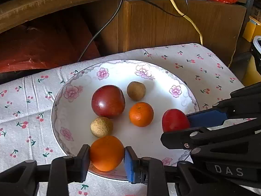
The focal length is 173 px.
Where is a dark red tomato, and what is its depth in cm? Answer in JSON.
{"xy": [108, 101], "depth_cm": 20.1}
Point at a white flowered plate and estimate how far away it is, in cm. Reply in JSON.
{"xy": [69, 92], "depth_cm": 23.2}
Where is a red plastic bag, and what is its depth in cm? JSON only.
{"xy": [36, 45], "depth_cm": 28.6}
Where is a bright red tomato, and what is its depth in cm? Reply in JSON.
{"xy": [174, 120], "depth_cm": 16.4}
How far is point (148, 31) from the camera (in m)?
0.297
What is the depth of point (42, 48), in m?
0.290
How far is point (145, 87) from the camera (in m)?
0.237
